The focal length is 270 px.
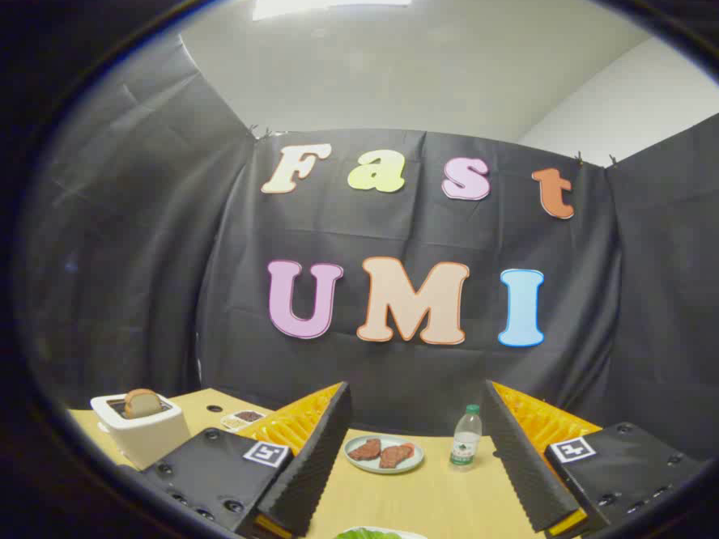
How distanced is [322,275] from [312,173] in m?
0.49

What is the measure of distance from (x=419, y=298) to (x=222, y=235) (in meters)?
0.86

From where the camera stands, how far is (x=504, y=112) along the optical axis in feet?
4.96

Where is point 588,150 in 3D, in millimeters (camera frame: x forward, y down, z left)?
(910, -815, -1189)

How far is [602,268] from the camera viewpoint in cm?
63.9

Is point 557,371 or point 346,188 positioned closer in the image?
point 557,371

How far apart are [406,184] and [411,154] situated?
0.533 ft

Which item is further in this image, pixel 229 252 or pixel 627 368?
pixel 229 252

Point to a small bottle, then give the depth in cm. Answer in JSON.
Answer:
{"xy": [466, 437], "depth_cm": 41.9}

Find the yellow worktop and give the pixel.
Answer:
(455, 501)

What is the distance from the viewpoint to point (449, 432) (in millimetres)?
674

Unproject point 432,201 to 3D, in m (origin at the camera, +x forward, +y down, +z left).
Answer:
(0.876, -0.275, -0.246)

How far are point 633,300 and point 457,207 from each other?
0.76 m

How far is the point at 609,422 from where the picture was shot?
43.9 cm

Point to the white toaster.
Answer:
[139,431]

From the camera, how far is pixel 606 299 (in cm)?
62.5

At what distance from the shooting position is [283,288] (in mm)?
921

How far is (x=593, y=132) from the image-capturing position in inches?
33.46

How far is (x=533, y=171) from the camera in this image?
0.82m

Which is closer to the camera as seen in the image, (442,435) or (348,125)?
(442,435)
